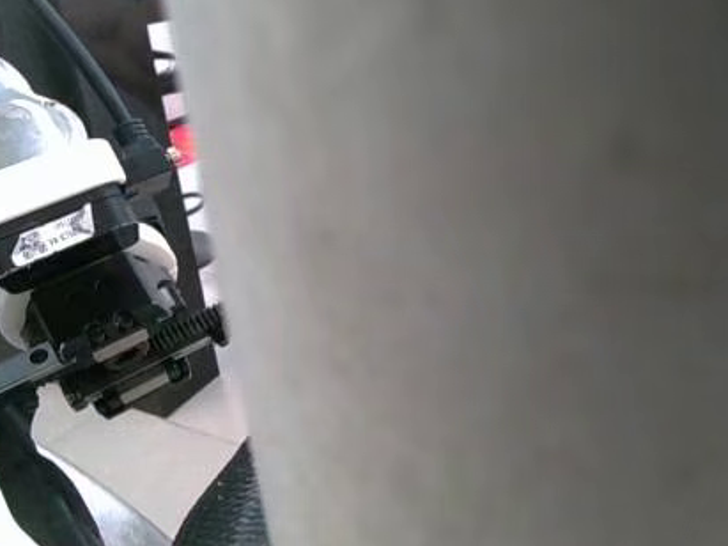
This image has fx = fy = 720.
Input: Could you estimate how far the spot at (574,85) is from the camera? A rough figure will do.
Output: 5 centimetres.
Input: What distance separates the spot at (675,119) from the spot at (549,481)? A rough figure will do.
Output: 3 centimetres.
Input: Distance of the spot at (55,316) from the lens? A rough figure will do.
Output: 25 centimetres.
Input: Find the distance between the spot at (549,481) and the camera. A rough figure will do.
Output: 5 centimetres.
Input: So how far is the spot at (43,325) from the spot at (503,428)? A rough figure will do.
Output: 22 centimetres.
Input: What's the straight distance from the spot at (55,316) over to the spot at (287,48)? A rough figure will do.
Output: 22 centimetres.
